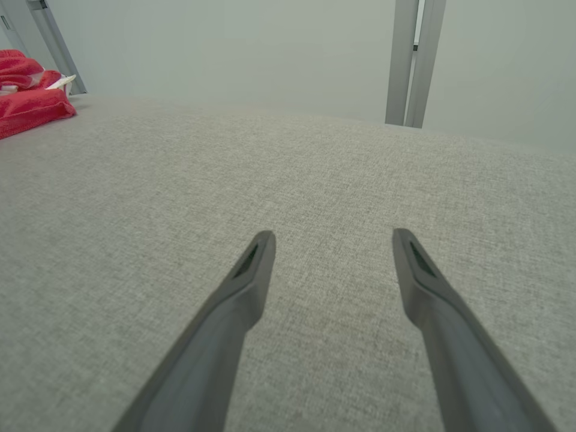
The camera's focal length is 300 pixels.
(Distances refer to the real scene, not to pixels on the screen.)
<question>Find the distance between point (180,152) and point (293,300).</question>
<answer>6.8in</answer>
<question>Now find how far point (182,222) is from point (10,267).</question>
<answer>3.5in</answer>
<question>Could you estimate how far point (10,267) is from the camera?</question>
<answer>6.5in</answer>
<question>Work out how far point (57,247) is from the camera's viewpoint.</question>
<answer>6.8in</answer>
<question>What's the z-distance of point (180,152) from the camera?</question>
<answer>9.8in</answer>
